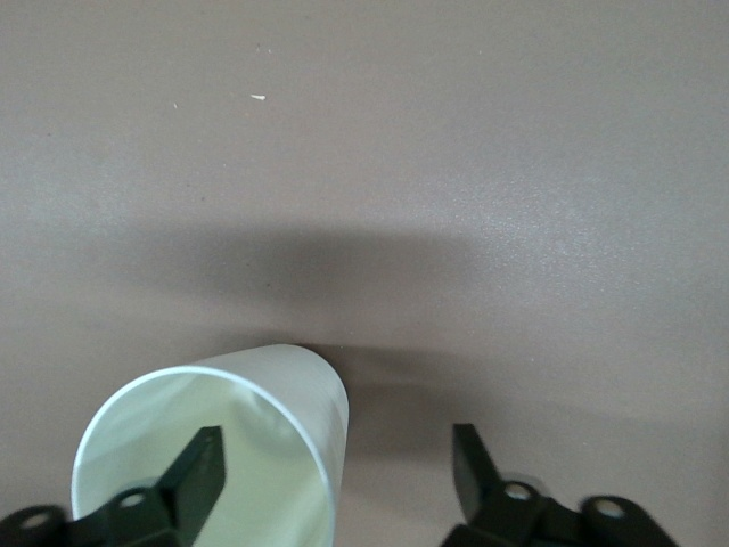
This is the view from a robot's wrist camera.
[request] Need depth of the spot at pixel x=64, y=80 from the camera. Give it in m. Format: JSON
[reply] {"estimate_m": 0.206}
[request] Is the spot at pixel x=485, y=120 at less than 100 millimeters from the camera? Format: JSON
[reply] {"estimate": false}
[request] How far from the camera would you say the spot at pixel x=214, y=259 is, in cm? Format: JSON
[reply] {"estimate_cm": 20.1}
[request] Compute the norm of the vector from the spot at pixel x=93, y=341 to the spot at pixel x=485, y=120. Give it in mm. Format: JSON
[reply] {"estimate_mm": 206}
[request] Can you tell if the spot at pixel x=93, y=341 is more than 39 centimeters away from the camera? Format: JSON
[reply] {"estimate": false}
